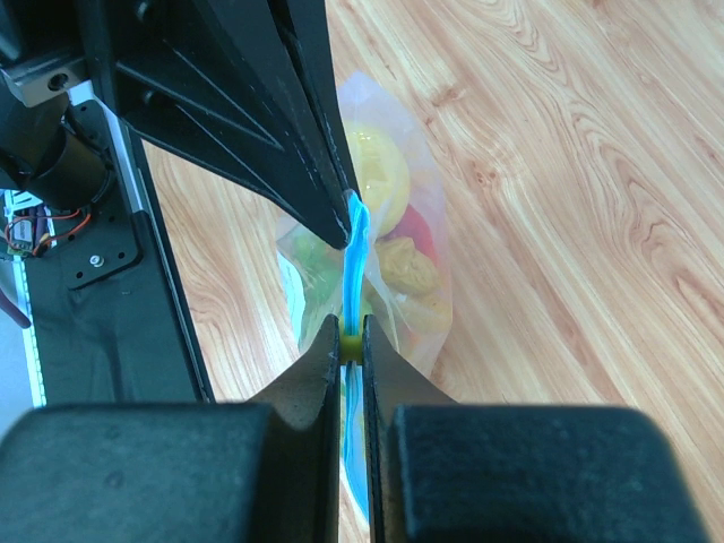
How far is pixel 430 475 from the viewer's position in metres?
0.03

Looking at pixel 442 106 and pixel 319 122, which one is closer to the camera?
pixel 319 122

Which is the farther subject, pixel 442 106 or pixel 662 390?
pixel 442 106

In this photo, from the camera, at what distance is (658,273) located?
323mm

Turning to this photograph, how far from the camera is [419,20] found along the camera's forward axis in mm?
434

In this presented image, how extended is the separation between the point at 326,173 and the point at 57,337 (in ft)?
1.17

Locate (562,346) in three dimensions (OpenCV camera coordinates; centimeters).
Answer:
(14.9, 5.6, 31.5)

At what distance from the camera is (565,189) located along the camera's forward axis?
355 millimetres

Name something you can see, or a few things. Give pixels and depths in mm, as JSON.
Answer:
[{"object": "light-blue zip strip", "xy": [356, 255], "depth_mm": 134}, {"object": "small yellow slider", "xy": [352, 339], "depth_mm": 131}]

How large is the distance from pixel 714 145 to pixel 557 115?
0.403 feet

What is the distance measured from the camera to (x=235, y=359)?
13.58 inches

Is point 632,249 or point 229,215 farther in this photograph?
point 229,215

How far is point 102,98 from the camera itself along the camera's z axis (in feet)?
0.42

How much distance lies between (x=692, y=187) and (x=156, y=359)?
1.469 ft

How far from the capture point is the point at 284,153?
0.12 m

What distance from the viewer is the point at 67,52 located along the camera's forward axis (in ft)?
0.38

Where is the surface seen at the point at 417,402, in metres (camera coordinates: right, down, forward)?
(0.011, 0.024, 0.080)

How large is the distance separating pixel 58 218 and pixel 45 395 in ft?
0.52
